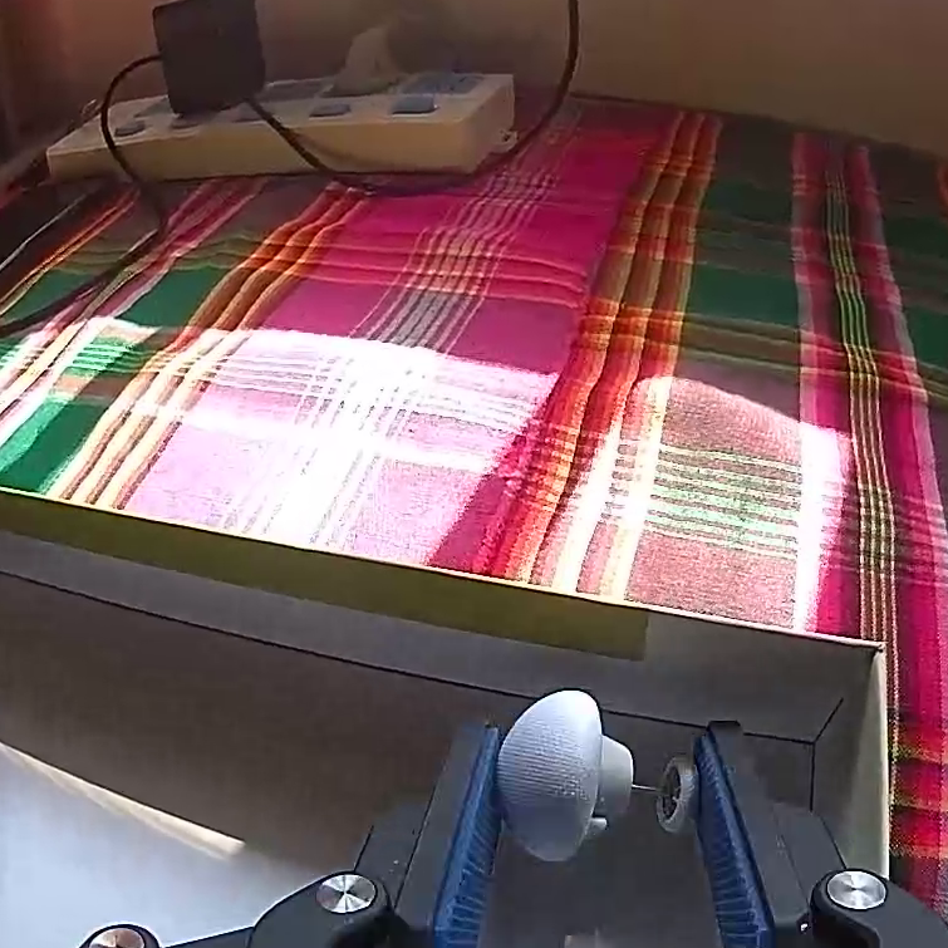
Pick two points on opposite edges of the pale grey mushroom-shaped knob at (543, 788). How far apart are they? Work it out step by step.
True size ≈ 1.9 cm
Edges: (504, 823), (605, 734)
Size in the image = √((605 - 504)² + (823 - 734)²) = 135 px
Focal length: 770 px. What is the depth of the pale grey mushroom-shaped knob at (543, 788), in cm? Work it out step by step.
Depth = focal length · true size / size in the image = 770 · 1.9 / 135 = 10.8 cm
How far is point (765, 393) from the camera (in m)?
0.209
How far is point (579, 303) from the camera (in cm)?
23.4
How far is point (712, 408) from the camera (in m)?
0.202
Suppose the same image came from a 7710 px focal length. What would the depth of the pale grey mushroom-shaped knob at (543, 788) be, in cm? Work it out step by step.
Depth = focal length · true size / size in the image = 7710 · 1.9 / 135 = 108.5 cm
